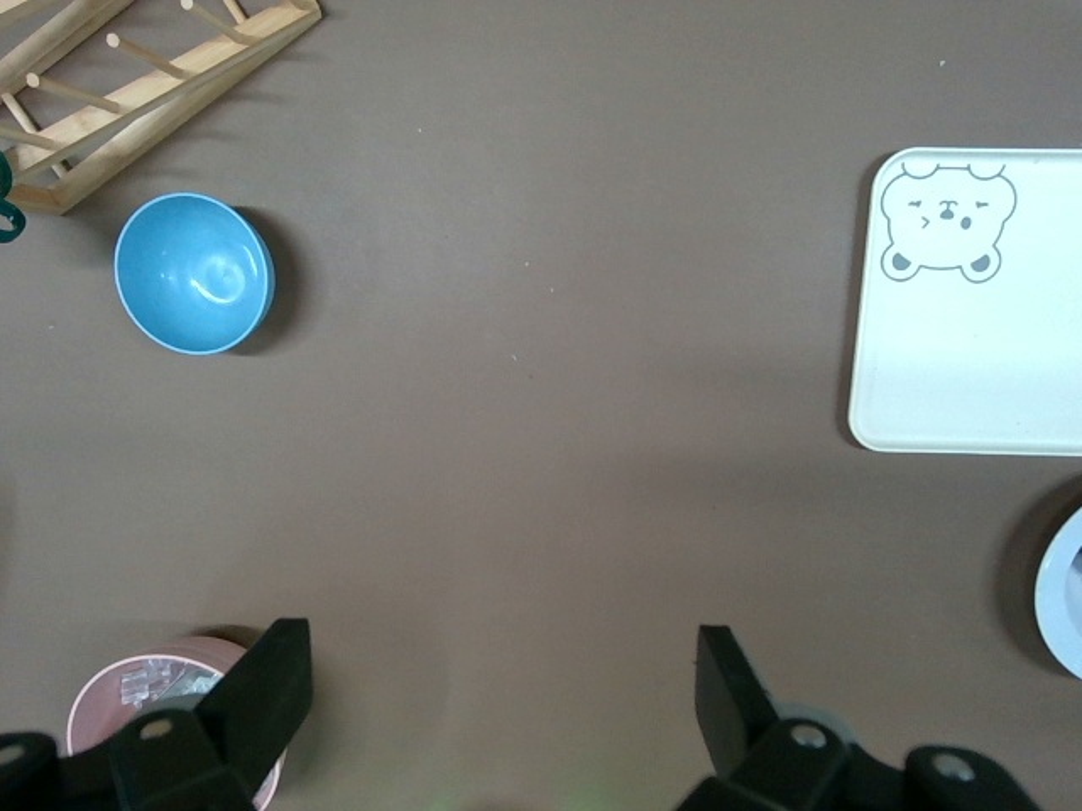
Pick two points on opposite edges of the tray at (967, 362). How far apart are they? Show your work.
Physical size ≈ 26.9 cm
Edges: (964, 451), (970, 148)
Apparent size = √((970 − 964)² + (451 − 148)²) = 303 px
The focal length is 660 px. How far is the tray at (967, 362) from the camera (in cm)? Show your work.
Depth = focal length × physical size / apparent size = 660 × 26.9 / 303 = 58.6 cm
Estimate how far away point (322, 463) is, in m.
0.634
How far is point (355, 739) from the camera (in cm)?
68.8
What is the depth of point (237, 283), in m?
0.592
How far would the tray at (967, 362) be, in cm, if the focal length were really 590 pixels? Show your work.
Depth = focal length × physical size / apparent size = 590 × 26.9 / 303 = 52.4 cm
